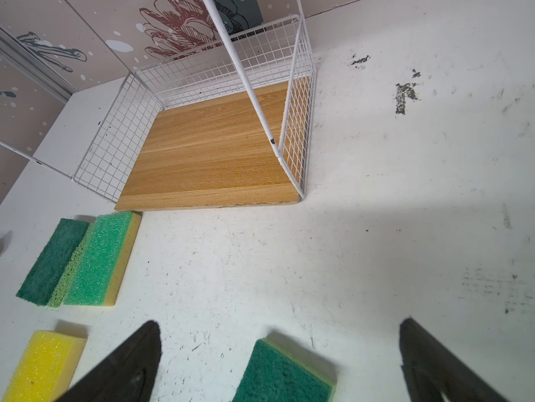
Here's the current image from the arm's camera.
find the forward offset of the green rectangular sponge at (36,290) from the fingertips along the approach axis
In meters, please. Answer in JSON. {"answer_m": 0.187}
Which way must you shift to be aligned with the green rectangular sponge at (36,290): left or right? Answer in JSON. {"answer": "left"}
